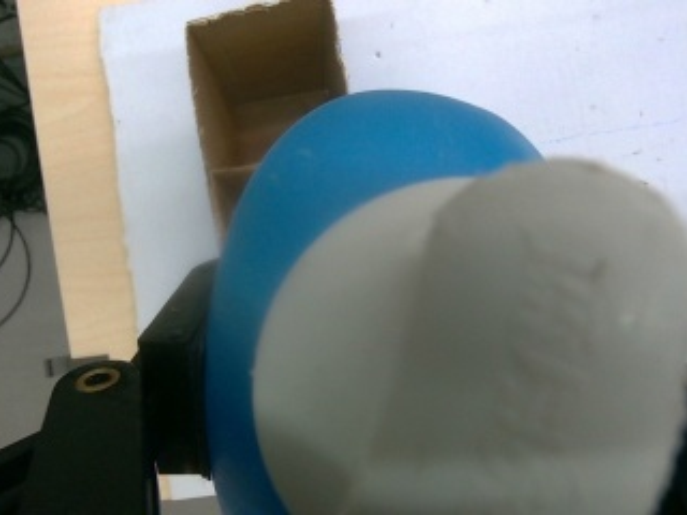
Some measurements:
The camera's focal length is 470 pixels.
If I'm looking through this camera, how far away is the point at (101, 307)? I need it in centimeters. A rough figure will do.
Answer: 48
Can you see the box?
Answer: yes
